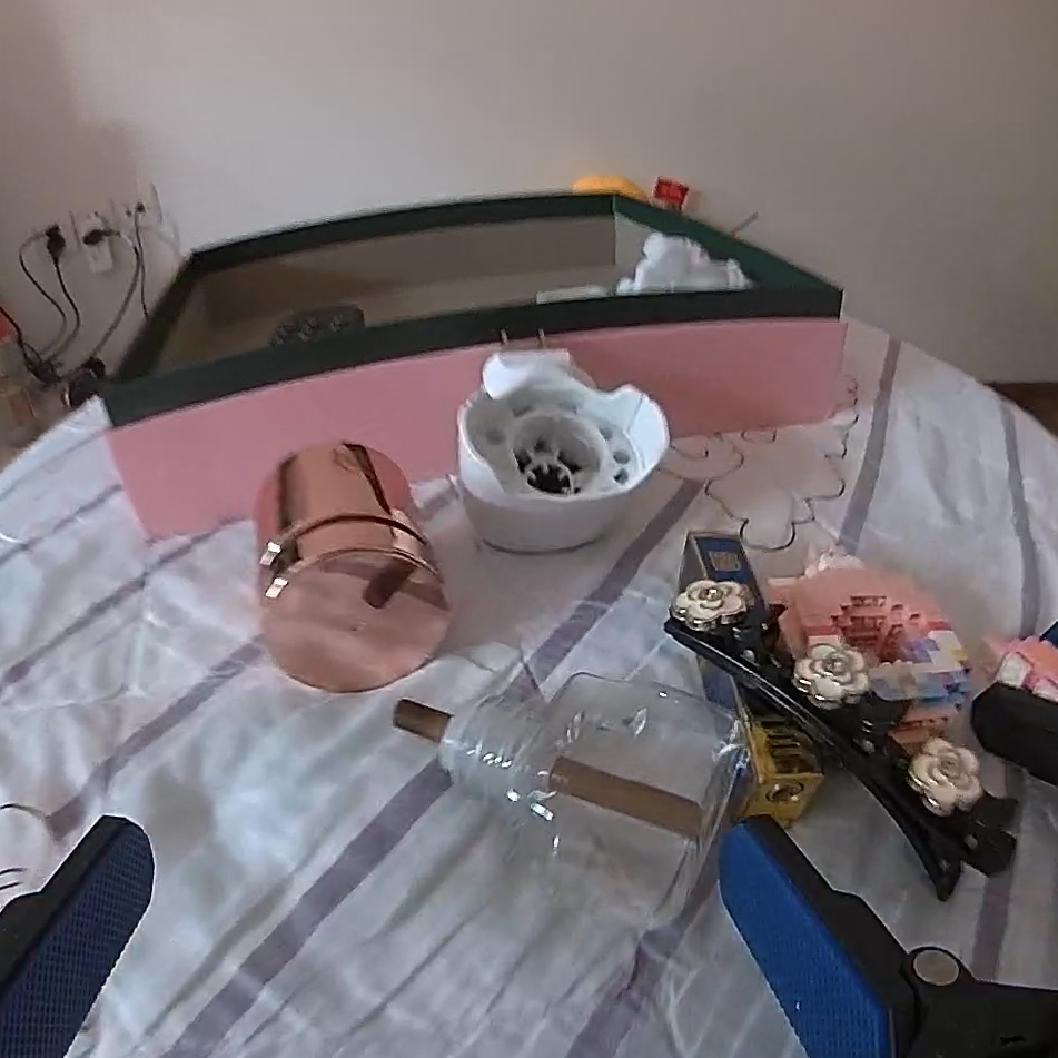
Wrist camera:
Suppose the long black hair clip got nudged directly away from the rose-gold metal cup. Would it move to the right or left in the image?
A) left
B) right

B

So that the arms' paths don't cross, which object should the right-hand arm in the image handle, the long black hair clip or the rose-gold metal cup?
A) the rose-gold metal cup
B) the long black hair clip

B

